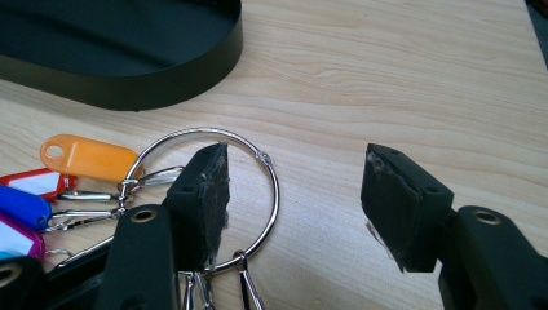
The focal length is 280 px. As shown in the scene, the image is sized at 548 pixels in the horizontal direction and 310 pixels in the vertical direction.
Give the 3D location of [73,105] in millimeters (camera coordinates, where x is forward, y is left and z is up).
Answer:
(192, 138, 35)

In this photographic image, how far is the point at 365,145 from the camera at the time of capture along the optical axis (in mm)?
182

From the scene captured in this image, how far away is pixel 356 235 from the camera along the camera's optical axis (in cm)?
14.8

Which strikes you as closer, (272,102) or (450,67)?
(272,102)

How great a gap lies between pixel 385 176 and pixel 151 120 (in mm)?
156

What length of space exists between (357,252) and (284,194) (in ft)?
0.16

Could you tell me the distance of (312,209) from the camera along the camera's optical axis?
156mm

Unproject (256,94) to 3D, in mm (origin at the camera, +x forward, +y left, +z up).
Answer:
(203, 12, 44)

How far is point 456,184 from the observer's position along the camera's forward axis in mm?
168

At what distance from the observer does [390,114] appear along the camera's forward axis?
198 millimetres

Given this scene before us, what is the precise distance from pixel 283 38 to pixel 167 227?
217 millimetres

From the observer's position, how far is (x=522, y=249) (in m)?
0.06

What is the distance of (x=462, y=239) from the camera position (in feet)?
0.22

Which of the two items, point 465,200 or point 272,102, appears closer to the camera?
point 465,200

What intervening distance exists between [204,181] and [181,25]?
0.21 m

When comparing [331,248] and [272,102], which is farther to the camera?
[272,102]

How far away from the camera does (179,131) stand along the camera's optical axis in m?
0.18

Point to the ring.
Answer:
(268, 194)
